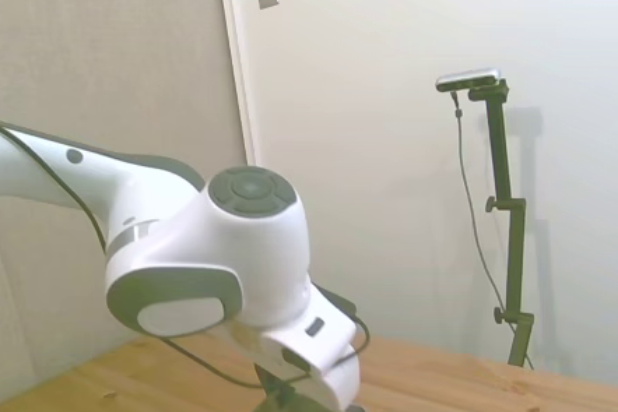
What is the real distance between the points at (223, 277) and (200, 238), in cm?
3.6
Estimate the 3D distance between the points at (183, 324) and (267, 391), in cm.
24.2
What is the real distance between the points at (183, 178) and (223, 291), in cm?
13.7
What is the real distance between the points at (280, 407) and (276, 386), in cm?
4.6
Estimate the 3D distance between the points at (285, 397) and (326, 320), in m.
0.17
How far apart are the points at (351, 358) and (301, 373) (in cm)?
5.8
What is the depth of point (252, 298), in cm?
47.6
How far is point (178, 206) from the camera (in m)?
0.48
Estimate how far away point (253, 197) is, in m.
0.43
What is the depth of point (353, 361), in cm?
53.9
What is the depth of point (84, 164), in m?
0.48
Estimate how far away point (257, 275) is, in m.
0.45
